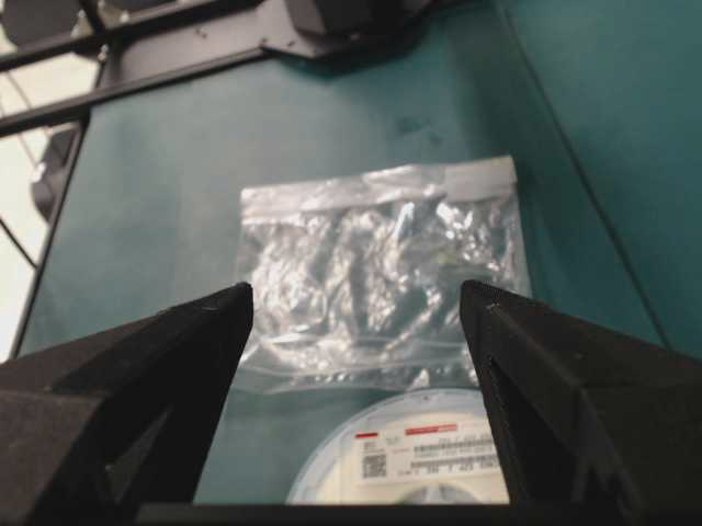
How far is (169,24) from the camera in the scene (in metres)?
0.84

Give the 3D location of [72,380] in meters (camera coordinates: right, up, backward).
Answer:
(-0.036, -0.014, -0.094)

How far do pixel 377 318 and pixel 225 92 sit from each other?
0.35 metres

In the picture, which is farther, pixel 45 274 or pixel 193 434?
pixel 45 274

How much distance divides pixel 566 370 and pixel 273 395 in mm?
395

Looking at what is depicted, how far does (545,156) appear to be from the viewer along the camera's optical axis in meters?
0.55

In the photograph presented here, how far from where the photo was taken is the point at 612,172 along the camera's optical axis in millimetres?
517

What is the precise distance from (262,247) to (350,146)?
4.88 inches

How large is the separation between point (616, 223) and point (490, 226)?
85mm

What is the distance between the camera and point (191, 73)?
75.3cm

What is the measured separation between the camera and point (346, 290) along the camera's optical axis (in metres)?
0.51

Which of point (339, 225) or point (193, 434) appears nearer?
point (193, 434)

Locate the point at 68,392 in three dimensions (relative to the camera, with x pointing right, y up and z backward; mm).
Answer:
(-35, -15, -90)

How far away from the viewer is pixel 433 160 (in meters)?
0.57

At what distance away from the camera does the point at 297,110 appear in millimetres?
669

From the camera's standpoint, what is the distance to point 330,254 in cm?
53.6

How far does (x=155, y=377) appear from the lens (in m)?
0.11

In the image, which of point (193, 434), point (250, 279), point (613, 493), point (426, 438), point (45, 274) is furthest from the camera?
point (45, 274)

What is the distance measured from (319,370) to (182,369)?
0.36 m

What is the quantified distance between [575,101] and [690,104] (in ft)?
0.28

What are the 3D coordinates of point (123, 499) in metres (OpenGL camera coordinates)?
(-0.037, -0.037, -0.118)

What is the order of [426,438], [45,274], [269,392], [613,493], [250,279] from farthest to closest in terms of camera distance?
[45,274]
[250,279]
[269,392]
[426,438]
[613,493]

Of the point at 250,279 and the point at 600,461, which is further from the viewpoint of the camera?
the point at 250,279
